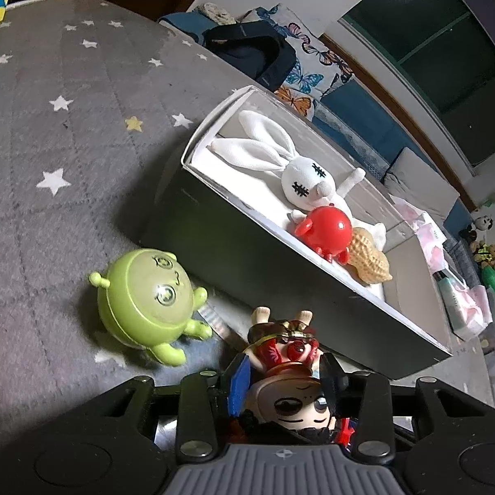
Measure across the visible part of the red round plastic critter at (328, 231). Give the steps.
Physical size ≈ 5.0 cm
Opposite edges: (307, 214), (348, 247)
Size in the image = sqrt((348 - 307)^2 + (247 - 214)^2) = 53 px
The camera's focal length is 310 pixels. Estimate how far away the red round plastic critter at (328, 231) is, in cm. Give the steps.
Depth = focal length * physical size / size in the image = 310 * 5.0 / 53 = 29.2 cm
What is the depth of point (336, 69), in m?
1.32
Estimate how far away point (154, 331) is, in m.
0.12
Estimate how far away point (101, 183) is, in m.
0.18
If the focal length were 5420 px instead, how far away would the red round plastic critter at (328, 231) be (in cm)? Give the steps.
Depth = focal length * physical size / size in the image = 5420 * 5.0 / 53 = 511.3 cm
